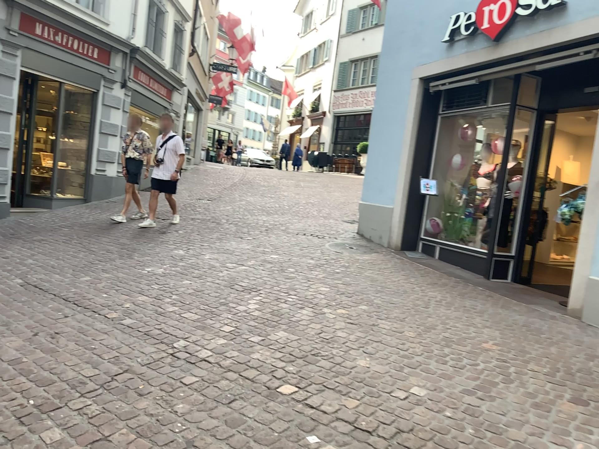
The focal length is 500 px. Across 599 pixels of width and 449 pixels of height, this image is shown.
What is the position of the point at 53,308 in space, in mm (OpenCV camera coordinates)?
(-1905, 664, 3951)

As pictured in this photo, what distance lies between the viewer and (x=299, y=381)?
9.32ft

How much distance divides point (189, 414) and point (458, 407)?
54.5 inches

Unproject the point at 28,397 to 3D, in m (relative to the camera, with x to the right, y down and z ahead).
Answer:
(-1.37, 0.89, 2.56)

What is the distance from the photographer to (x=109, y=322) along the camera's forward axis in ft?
12.1

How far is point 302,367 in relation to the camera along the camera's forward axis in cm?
303

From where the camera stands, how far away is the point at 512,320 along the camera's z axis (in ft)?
13.9

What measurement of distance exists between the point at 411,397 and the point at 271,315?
5.01ft

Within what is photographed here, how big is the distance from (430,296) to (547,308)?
1.09 metres

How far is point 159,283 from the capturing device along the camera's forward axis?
4.82 metres

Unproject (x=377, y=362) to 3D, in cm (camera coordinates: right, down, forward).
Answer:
(52, 87, 316)

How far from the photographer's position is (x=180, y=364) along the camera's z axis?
3004mm

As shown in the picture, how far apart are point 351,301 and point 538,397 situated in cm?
192

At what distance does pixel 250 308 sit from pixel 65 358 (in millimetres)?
1496

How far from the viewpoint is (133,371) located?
9.48 ft

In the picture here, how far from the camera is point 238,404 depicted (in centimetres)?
256

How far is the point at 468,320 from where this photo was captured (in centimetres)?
414
